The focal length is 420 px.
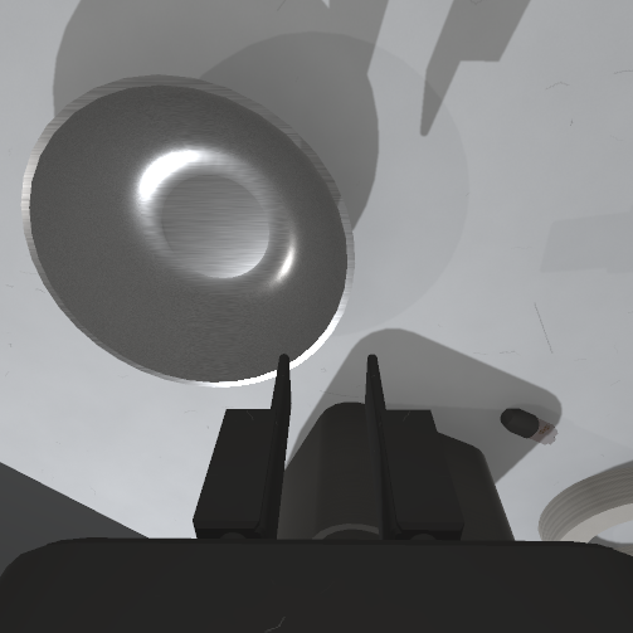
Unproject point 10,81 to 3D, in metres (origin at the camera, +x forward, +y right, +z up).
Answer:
(0.175, -0.128, 0.099)

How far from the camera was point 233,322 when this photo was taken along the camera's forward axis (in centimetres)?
21.6

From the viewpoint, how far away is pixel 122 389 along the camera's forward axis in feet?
0.86

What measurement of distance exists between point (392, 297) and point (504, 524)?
13.9 centimetres

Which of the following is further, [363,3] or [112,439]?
[112,439]

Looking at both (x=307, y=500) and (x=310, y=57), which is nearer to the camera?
(x=310, y=57)

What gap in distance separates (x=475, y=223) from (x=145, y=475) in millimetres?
276

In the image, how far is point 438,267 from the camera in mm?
208

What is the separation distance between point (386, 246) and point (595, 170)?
0.315 ft

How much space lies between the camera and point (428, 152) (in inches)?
7.10

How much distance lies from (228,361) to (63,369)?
12.0cm

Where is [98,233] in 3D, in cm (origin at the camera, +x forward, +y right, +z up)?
(19.1, -9.9, 3.8)

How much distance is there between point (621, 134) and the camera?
0.564 feet

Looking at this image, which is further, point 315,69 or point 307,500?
point 307,500

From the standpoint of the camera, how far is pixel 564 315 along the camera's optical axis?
0.717 ft

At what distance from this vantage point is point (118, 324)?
20.1cm

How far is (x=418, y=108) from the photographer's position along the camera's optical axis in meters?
0.17
